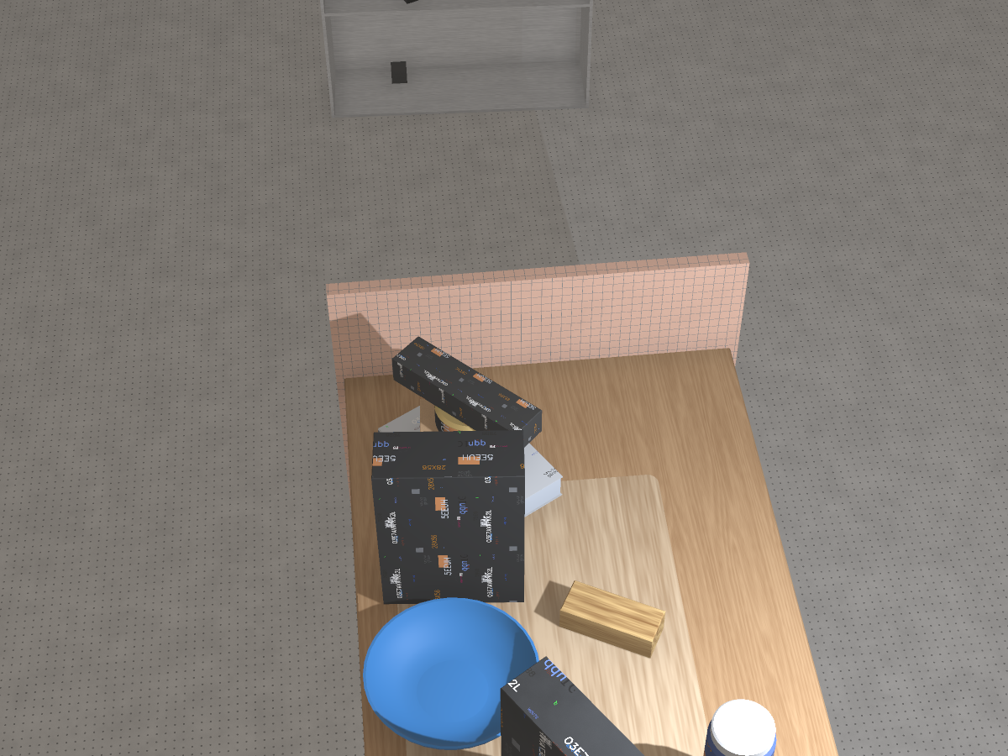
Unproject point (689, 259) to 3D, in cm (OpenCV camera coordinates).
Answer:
(23.1, -14.7, 212.1)

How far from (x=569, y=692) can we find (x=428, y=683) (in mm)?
291

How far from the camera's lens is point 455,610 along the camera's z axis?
75.22 inches

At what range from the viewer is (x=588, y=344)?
2195mm

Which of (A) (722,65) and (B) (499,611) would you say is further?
(A) (722,65)

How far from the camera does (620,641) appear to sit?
1904mm

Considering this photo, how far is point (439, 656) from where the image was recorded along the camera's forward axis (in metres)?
1.903

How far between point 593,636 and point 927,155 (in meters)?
2.035

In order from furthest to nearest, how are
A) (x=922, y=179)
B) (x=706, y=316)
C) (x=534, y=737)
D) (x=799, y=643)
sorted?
1. (x=922, y=179)
2. (x=706, y=316)
3. (x=799, y=643)
4. (x=534, y=737)

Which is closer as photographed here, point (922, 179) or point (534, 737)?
point (534, 737)

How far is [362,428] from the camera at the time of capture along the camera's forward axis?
84.10 inches

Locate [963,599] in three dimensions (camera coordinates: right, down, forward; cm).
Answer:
(76.9, 37.1, 285.4)

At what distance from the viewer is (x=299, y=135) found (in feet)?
12.077

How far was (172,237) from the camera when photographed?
3.465 metres

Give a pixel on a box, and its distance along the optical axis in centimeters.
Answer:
(450, 515), 183.5 centimeters

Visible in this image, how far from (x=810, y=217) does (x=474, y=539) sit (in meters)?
1.830

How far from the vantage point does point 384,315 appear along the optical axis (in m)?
2.118

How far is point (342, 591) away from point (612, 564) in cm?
97.6
